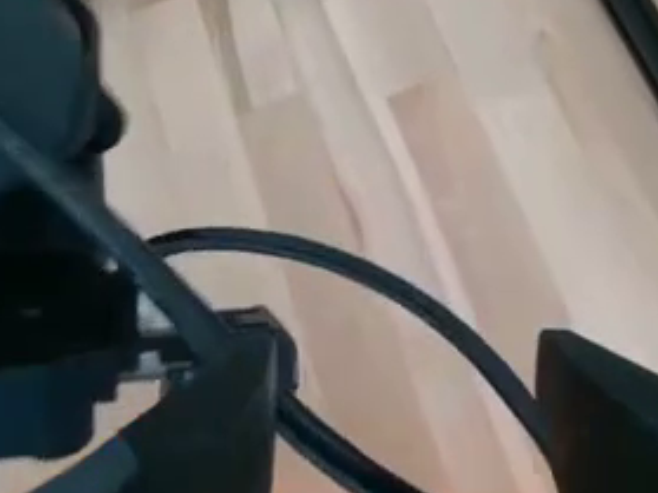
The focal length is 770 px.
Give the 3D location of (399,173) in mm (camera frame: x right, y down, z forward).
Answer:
(43, -44, 459)

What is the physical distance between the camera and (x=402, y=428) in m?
0.41

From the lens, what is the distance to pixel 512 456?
396mm

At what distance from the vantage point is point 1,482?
1.427ft

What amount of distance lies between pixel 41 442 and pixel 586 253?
12.58 inches

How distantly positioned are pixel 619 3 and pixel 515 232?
0.16 m

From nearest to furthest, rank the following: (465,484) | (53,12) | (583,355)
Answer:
1. (583,355)
2. (53,12)
3. (465,484)

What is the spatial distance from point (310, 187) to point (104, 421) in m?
0.18

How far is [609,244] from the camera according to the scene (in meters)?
0.42

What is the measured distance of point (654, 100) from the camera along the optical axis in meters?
0.45

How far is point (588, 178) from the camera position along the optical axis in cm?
43.8

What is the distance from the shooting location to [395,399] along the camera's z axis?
41.5 centimetres

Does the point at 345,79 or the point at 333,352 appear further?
the point at 345,79

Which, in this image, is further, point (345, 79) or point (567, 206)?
point (345, 79)

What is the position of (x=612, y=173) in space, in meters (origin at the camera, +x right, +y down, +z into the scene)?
(0.163, -0.042, 0.437)

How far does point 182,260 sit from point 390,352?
0.14 m

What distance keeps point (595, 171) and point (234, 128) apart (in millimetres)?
220

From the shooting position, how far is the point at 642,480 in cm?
7.7

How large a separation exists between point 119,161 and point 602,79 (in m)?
0.30

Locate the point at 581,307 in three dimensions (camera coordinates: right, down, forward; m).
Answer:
(0.137, 0.033, 0.415)

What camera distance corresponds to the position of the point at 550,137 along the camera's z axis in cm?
45.0

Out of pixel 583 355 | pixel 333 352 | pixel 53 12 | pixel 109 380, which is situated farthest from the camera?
pixel 333 352
